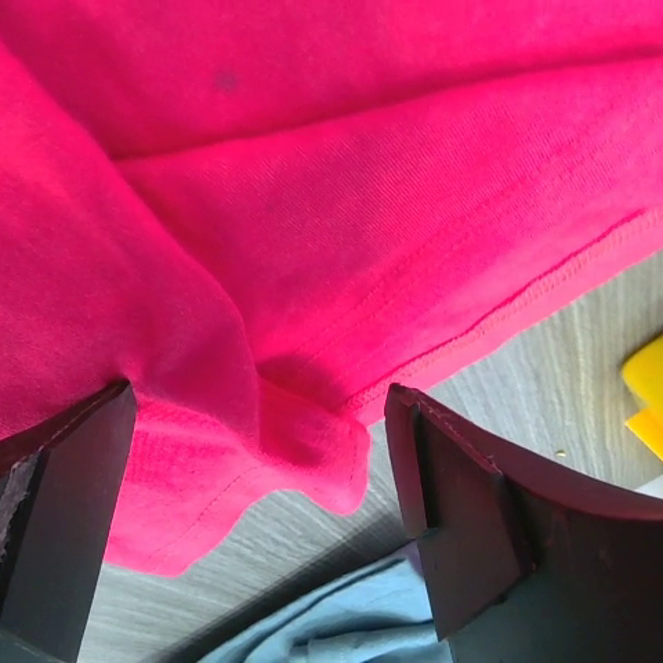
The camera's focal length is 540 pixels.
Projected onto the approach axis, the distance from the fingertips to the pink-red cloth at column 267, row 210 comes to 2.0 centimetres.
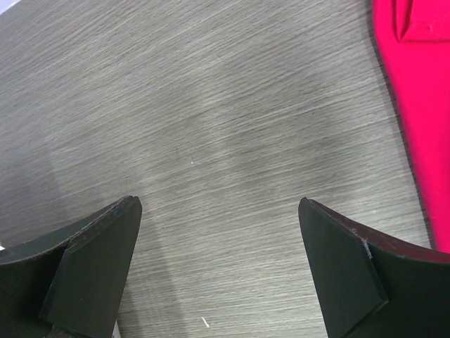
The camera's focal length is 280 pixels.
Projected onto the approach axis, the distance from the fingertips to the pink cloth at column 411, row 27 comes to 9.5 centimetres.
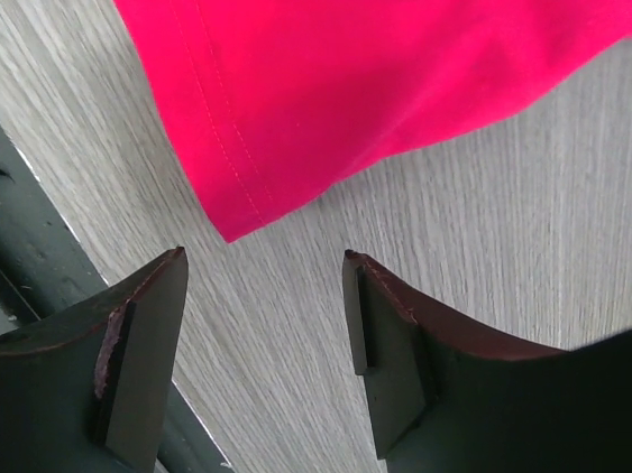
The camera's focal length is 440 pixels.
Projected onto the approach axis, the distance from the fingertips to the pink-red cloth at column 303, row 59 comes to 4.3 centimetres.
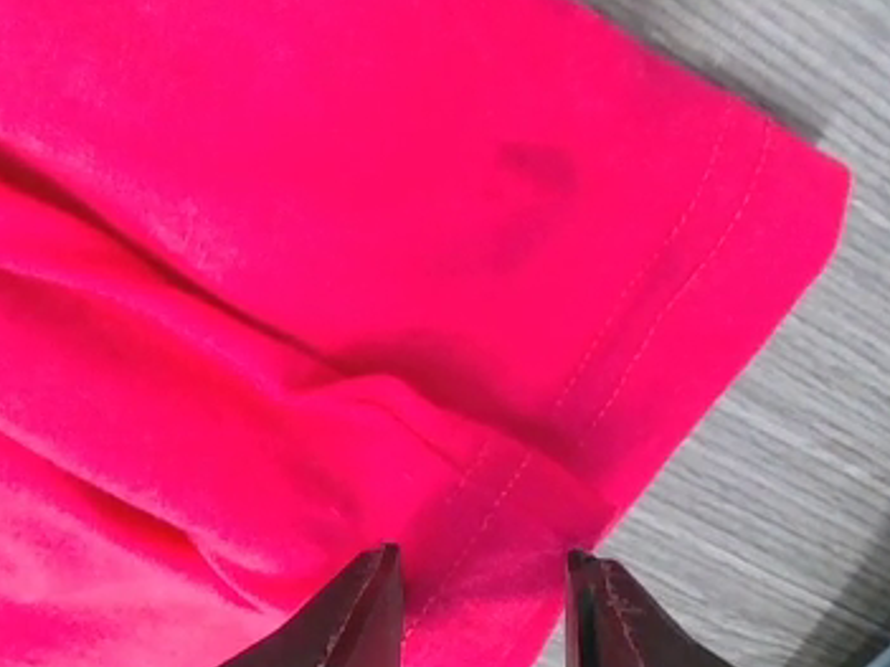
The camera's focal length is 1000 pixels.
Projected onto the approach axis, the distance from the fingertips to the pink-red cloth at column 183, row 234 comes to 3.1 centimetres.
